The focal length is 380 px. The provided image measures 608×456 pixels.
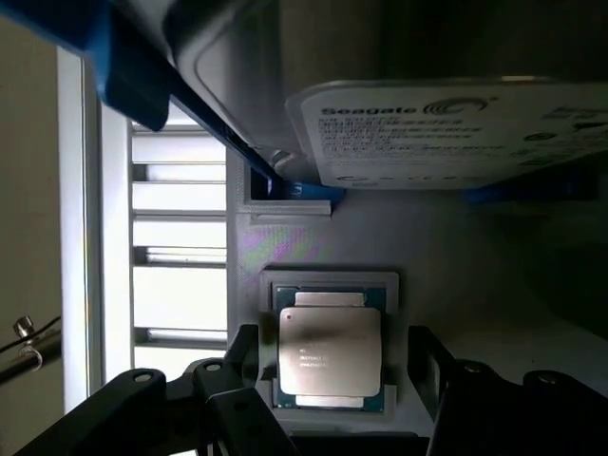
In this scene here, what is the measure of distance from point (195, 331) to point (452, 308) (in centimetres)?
12.0

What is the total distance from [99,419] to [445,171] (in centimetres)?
10.1

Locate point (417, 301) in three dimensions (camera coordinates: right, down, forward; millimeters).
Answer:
(50, 31, 164)

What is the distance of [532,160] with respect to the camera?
8.4cm

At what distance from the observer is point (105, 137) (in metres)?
0.179

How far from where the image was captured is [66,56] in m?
0.175

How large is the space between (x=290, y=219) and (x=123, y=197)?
0.083m

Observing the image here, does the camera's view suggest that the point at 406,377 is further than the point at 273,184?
Yes

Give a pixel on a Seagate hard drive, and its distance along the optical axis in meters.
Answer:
(447, 132), 0.061 meters

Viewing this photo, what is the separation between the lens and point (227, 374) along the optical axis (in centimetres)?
10.2

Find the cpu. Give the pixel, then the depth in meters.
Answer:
(329, 346), 0.154 meters

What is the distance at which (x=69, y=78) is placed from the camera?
0.176 m

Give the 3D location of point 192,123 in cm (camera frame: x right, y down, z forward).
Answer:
(-5.2, -5.1, 17.4)

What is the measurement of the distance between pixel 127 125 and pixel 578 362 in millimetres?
229

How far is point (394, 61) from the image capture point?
0.125ft

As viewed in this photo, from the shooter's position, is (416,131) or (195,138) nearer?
(416,131)

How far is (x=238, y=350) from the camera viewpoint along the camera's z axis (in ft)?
0.401

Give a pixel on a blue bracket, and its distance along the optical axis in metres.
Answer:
(142, 66), 0.042 metres

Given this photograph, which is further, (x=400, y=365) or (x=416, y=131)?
(x=400, y=365)

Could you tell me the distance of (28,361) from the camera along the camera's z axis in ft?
1.191
